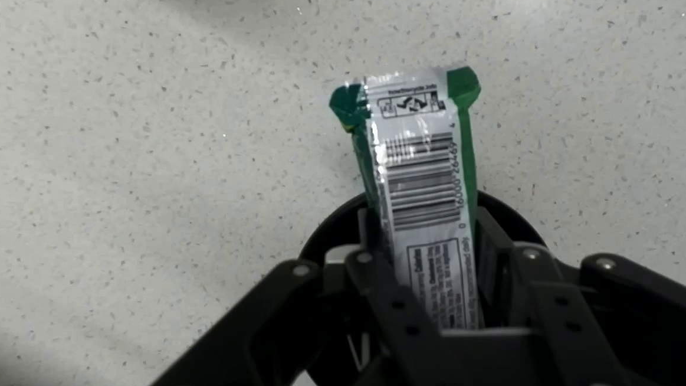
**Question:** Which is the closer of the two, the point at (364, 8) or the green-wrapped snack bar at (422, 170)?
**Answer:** green-wrapped snack bar at (422, 170)

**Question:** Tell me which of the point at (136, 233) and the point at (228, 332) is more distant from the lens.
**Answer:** point at (136, 233)

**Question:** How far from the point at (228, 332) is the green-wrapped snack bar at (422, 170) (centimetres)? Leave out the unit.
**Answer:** 8.3

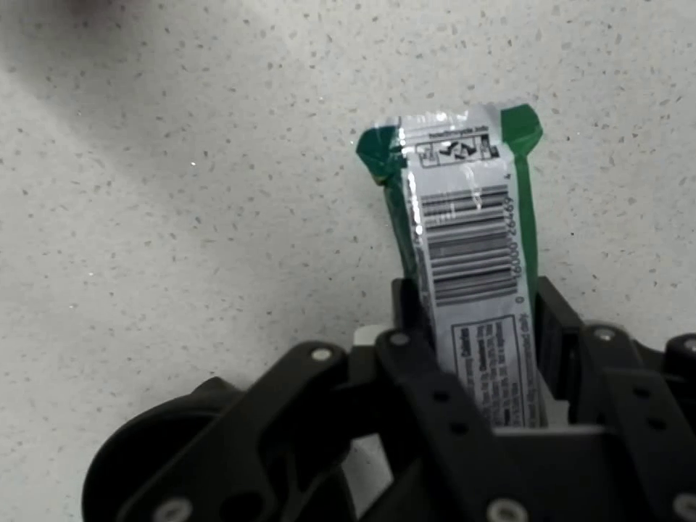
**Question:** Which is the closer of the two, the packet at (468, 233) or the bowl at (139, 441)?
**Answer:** packet

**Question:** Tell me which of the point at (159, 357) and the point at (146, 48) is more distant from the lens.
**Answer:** point at (159, 357)

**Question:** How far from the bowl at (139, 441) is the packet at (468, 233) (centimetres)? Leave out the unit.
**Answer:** 16.5

